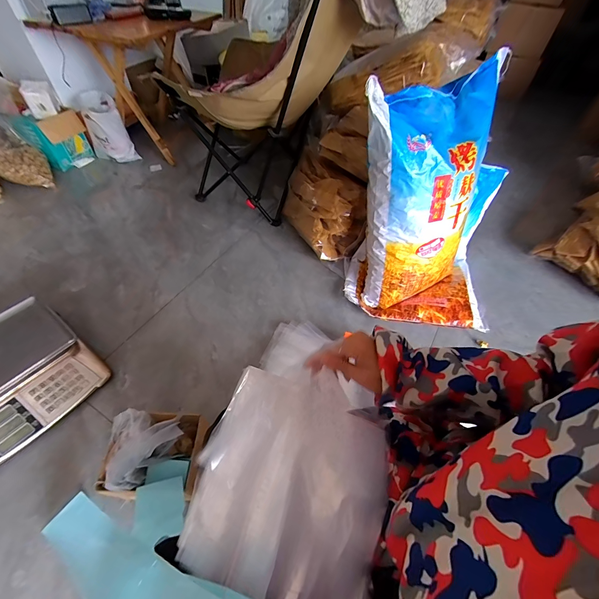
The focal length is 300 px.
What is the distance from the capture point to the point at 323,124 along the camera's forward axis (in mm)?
1360

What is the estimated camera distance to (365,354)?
35.6 centimetres

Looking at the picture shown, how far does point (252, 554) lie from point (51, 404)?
0.67 m

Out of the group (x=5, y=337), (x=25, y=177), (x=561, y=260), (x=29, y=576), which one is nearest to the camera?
(x=29, y=576)

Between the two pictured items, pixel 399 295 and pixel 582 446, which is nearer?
pixel 582 446

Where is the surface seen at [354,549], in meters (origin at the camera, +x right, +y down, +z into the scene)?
(0.063, 0.286, 0.343)

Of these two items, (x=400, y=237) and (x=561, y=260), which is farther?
(x=561, y=260)

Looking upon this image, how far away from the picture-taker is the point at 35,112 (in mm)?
1211

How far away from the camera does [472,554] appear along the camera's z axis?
22.6 centimetres

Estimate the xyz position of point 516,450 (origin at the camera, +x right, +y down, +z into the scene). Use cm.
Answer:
(16.9, 11.7, 23.4)

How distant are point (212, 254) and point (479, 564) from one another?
3.403ft

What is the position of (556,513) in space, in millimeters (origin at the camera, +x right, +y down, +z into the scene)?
(161, 134, 188)

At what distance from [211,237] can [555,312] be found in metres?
1.20

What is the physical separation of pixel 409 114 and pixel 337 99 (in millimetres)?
516

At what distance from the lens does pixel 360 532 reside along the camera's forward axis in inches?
13.77

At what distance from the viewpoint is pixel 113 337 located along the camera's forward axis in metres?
0.91

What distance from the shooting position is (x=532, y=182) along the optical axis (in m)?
1.25

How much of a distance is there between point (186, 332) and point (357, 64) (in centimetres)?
110.8

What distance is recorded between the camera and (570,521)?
0.595ft

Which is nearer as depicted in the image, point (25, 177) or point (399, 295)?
point (399, 295)

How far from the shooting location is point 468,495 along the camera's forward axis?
237mm

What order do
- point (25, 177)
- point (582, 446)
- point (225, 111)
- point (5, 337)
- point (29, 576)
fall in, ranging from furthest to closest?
point (25, 177) > point (225, 111) > point (5, 337) > point (29, 576) > point (582, 446)

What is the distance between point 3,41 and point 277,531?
1924 millimetres
